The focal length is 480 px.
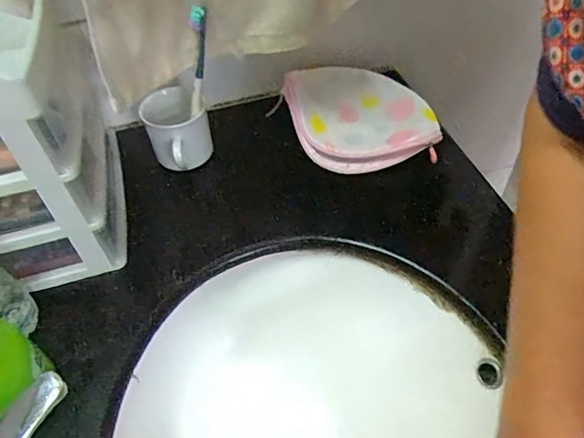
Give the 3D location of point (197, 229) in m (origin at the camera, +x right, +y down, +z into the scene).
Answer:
(-0.109, 0.013, 0.561)

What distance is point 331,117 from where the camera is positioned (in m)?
0.623

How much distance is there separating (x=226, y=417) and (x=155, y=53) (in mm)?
400

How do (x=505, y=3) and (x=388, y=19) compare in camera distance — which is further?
(x=505, y=3)

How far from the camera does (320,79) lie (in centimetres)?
66.3

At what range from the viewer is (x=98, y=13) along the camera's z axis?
0.417m

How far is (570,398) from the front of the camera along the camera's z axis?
0.298 meters

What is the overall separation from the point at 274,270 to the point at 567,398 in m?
0.345

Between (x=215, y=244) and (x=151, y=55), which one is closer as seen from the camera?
(x=151, y=55)

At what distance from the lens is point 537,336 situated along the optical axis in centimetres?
30.9

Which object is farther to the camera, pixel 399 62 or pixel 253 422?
pixel 399 62

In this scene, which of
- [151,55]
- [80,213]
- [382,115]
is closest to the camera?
[80,213]

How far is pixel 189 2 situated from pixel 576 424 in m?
0.490

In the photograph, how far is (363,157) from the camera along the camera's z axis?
23.08 inches

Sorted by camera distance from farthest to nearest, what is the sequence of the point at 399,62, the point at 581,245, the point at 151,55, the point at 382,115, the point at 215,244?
the point at 399,62, the point at 382,115, the point at 215,244, the point at 151,55, the point at 581,245

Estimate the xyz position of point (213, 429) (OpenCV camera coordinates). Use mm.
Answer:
(-86, 231, 530)

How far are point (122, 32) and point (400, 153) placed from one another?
0.330 metres

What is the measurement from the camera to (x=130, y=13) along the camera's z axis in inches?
18.08

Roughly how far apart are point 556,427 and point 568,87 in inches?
8.02

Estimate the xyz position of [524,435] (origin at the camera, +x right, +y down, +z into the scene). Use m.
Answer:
(0.142, 0.133, 0.296)

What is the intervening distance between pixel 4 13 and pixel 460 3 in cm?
61.8

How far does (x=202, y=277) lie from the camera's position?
516 millimetres

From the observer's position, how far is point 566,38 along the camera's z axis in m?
0.272
